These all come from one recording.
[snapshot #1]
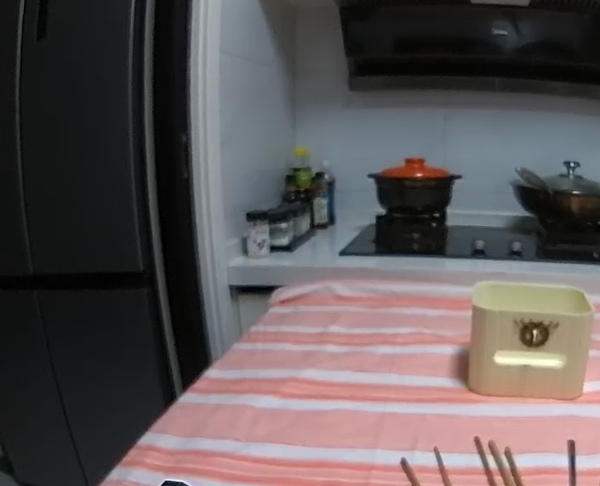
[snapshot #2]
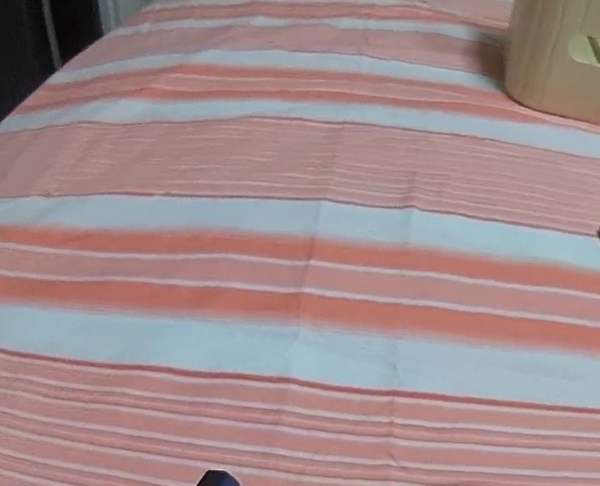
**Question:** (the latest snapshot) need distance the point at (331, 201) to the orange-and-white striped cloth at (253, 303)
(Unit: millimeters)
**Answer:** 76 mm

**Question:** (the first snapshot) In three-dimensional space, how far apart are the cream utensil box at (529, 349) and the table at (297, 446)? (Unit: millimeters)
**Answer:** 322 mm

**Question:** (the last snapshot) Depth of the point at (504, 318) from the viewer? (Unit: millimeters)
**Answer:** 206 mm

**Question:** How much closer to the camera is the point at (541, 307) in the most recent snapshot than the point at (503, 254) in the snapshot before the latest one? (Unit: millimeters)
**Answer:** 994 mm

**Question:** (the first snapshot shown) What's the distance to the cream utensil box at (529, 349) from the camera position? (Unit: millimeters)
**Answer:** 621 mm

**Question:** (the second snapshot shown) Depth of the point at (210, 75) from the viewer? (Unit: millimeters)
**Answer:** 393 mm

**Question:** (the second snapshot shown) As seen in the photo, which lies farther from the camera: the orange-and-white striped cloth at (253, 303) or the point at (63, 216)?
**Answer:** The point at (63, 216)

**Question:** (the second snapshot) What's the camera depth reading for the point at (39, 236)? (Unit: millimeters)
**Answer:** 266 mm

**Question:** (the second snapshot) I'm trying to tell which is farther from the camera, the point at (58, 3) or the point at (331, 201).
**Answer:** The point at (58, 3)

